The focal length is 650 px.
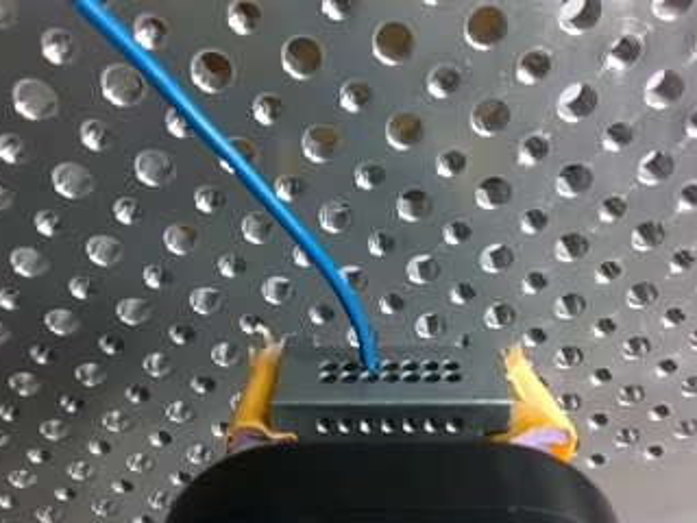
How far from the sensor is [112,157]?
0.520 feet

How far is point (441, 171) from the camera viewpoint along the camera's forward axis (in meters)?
0.162

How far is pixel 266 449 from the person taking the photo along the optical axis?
0.276 ft

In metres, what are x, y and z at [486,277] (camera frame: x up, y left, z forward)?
(-0.004, -0.038, 0.179)

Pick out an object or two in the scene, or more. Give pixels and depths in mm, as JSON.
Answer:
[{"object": "worktop", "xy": [621, 219], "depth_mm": 169}]

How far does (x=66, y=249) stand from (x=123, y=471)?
8.8 centimetres

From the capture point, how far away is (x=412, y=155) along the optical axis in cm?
15.9

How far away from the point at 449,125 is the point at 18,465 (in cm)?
17.6

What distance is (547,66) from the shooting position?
147 mm

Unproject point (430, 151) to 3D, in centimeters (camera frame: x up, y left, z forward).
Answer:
(2.7, -2.0, 15.8)

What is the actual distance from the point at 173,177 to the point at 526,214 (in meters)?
0.089

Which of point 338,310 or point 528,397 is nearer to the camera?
point 528,397

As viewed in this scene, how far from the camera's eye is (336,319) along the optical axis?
186mm

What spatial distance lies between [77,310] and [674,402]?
18.3 cm

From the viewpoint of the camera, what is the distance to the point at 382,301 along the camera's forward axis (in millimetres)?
184

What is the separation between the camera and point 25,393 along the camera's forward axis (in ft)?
0.658

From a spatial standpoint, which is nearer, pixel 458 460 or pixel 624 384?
pixel 458 460

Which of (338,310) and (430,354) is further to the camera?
(338,310)
